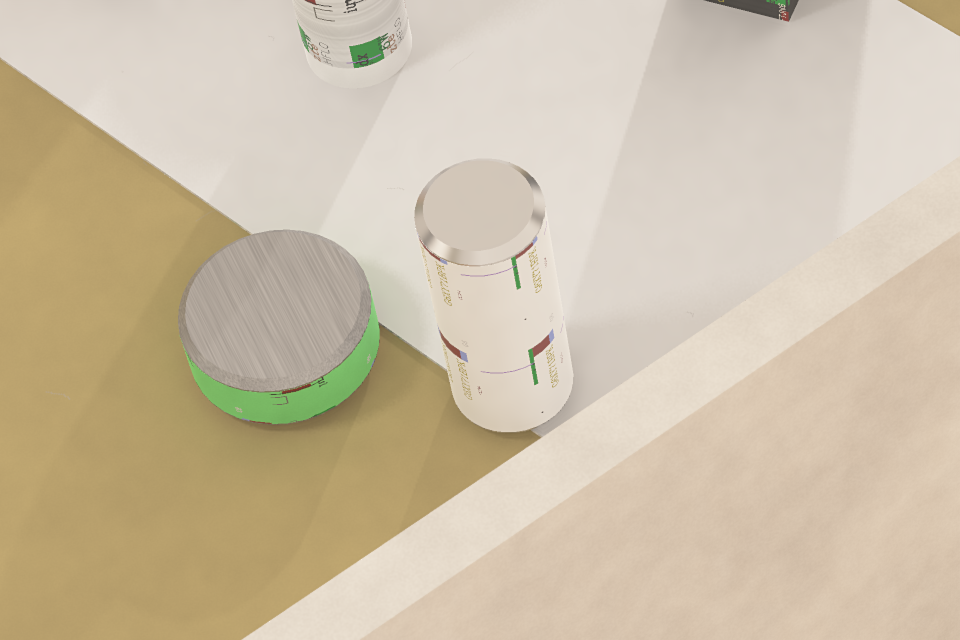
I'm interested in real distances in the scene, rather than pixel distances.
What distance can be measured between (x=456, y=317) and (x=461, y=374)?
0.047 metres

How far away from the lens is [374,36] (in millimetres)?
1517

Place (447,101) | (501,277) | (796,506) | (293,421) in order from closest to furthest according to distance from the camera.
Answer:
(796,506) < (501,277) < (293,421) < (447,101)

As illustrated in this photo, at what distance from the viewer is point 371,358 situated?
1.445 metres

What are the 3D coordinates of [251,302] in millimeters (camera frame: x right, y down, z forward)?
(-99, -8, 1438)

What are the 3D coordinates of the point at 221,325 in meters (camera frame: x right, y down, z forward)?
(-0.112, 0.002, 1.433)

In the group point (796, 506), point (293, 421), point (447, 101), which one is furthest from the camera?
point (447, 101)

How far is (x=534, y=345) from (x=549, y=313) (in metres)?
0.016

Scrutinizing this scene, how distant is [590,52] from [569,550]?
65.5cm

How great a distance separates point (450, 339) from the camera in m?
1.378

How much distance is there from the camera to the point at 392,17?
4.980ft

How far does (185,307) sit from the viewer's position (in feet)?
4.727

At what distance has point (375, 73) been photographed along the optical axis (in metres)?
1.537

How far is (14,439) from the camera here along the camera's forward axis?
1457 mm

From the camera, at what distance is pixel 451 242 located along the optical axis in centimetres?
132.1

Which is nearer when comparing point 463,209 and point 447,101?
point 463,209

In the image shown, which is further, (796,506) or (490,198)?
(490,198)

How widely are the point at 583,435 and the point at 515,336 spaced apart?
1.514 feet

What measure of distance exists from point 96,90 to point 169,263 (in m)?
0.109

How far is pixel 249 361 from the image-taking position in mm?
1421

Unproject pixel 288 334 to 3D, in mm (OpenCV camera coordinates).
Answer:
(-82, 6, 1426)

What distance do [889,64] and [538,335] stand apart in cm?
25.0

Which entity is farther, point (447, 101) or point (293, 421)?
point (447, 101)
